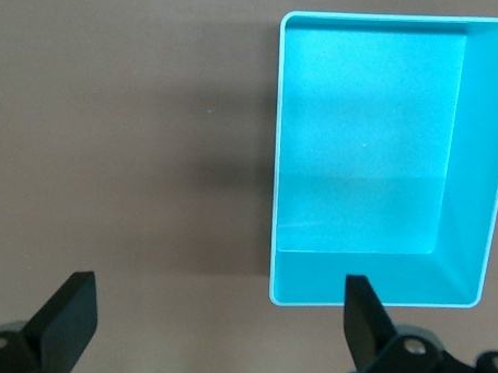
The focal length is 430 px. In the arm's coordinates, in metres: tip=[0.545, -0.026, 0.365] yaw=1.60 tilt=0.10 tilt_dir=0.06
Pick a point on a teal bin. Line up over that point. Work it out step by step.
Teal bin: at (478, 196)
Going straight down, the gripper lands at: (239, 115)
Gap right in the picture ≈ 0.269 m
Gap up in the picture ≈ -0.085 m
Picture right, in the arm's axes = (cos(yaw), sin(yaw)) = (cos(1.60), sin(1.60)) = (-0.029, 1.000)
Picture up, in the arm's axes = (-sin(yaw), cos(yaw)) = (-1.000, -0.029)
Move = gap right × picture right + gap up × picture up = 0.269 × (-0.029, 1.000) + (-0.085) × (-1.000, -0.029) = (0.077, 0.271) m
Target = tip + move = (0.545, -0.026) + (0.077, 0.271) = (0.622, 0.245) m
Distance to move = √(0.077² + 0.271²) = 0.282 m
Lined up to begin with (within 0.02 m)? 0.282 ≥ 0.02, so no
